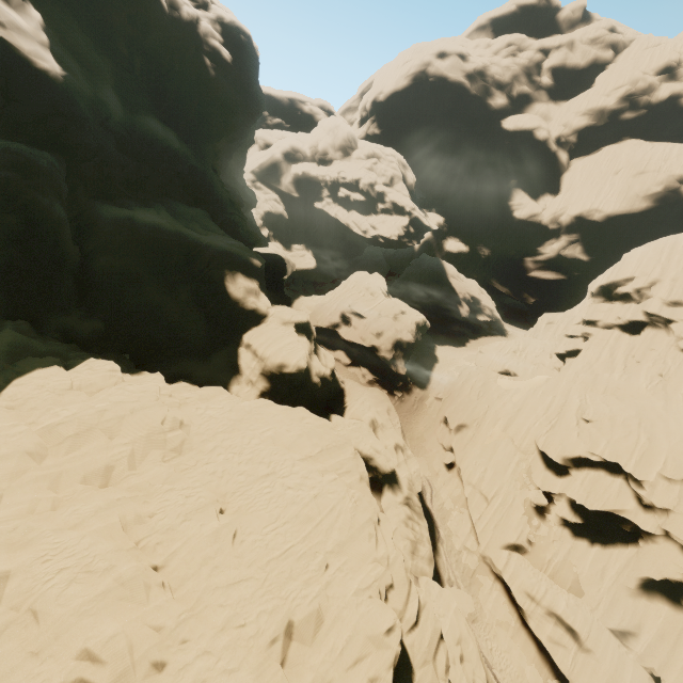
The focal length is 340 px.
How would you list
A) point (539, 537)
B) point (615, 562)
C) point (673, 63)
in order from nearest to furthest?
point (615, 562) < point (539, 537) < point (673, 63)

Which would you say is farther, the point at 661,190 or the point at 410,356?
the point at 661,190

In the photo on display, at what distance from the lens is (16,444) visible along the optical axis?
13852 mm

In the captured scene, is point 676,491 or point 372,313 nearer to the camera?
point 676,491

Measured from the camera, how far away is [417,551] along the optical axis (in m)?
25.7

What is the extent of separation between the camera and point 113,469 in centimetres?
1538

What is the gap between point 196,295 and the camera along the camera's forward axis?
97.8 feet

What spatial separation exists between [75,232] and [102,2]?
21000mm

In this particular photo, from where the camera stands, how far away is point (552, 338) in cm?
5284

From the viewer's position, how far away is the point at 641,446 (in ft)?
87.1

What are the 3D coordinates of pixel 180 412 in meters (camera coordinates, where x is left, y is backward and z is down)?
(9.05, -19.25, 4.00)

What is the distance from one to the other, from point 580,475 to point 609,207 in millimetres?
69324

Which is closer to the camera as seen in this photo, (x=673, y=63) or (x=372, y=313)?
(x=372, y=313)

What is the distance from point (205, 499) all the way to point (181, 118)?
37.2m

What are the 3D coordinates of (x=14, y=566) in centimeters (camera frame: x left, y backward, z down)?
(1032, -1077, 709)

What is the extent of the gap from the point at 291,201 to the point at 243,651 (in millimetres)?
68849

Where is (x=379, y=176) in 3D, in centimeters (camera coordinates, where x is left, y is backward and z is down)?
(-721, -6500, -3138)

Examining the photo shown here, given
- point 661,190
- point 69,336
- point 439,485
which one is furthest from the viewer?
point 661,190

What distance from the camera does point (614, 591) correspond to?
2425 centimetres

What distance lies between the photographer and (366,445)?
27.3m

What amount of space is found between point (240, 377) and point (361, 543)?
16.1 metres

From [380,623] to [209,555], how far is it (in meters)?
7.77

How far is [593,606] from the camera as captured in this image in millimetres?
24500
